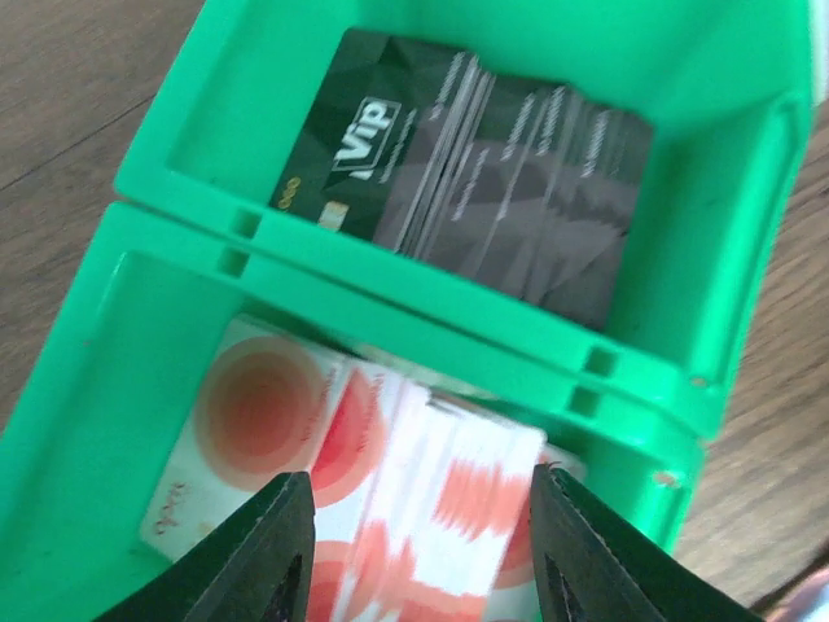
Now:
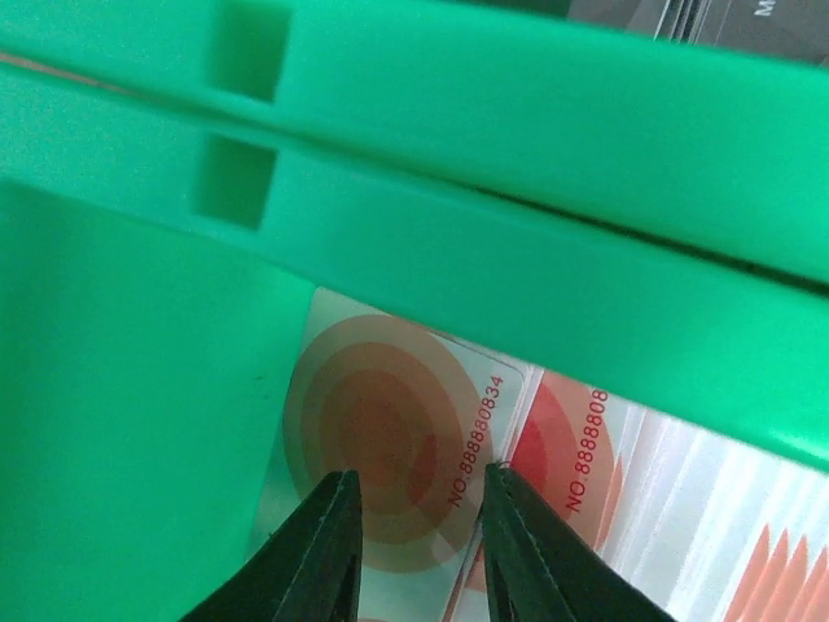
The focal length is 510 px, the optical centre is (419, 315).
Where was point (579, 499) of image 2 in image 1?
[311, 438]
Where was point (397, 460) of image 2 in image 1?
[214, 405]
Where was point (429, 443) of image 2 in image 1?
[235, 397]
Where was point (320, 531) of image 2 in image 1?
on the gripper
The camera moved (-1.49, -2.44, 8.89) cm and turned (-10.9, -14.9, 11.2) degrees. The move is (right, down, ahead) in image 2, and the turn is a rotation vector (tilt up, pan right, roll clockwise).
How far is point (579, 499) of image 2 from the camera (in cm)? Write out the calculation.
Same point in image 1: (311, 438)
Lens distortion: small
Corrected for the turn = (311, 438) rotated by (10.9, 14.9, -11.2) degrees = (461, 343)
Shift in y = 343 - 499 = -156 px
Pixels from centre = 343 - 315 = 28 px
Depth = (focal length * move down - pixels from centre * move ahead) / shift = (510 * (-2.44) - 28 * 8.89) / (-156) = (-1244.4 - 248.92) / (-156) = -1493.32 / (-156) = 9.6 cm
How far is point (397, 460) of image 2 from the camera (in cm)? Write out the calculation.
Same point in image 1: (214, 405)
Lens distortion: small
Corrected for the turn = (214, 405) rotated by (10.9, 14.9, -11.2) degrees = (369, 327)
Shift in y = 327 - 460 = -133 px
Pixels from centre = 327 - 315 = 12 px
Depth = (focal length * move down - pixels from centre * move ahead) / shift = (510 * (-2.44) - 12 * 8.89) / (-133) = (-1244.4 - 106.68) / (-133) = -1351.08 / (-133) = 10.2 cm
